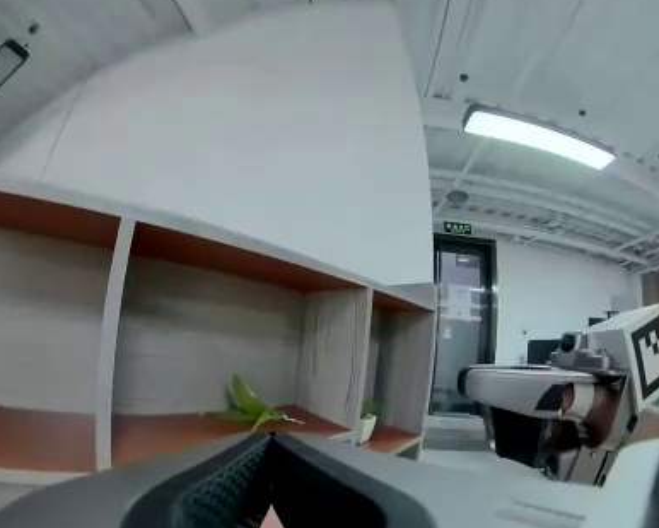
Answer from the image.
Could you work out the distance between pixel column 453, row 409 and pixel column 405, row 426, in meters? 3.419m
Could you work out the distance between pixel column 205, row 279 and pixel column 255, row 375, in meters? 0.163m
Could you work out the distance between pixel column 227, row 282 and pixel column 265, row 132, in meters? 0.301m
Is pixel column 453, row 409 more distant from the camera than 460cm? No
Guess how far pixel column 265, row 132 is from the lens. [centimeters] 46.1cm
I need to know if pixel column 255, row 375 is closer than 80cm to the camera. Yes
